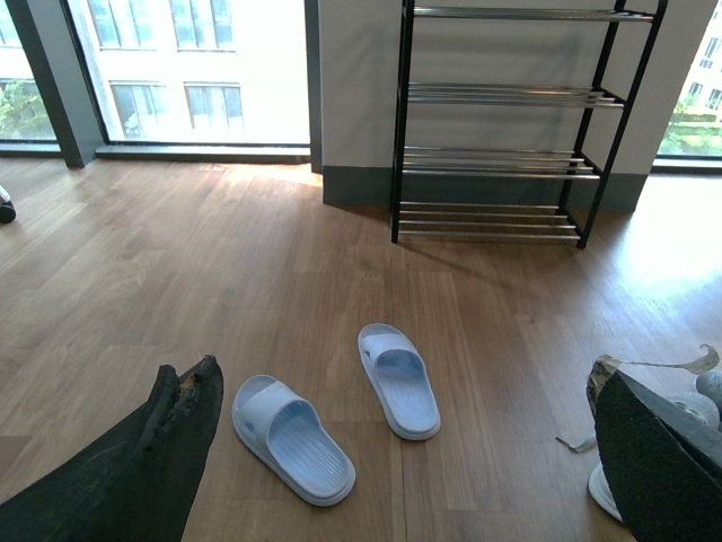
Question: Give me the range from the camera to the spot at pixel (x=304, y=288). I need it in metres.
Answer: ~0.975 metres.

Question: Give me the range from the camera to the spot at pixel (x=243, y=302). I need it in metres.
Answer: ~0.937 metres.

Question: Give me the range from the camera to the spot at pixel (x=574, y=487). I need it in metres.
Answer: ~0.614 metres.

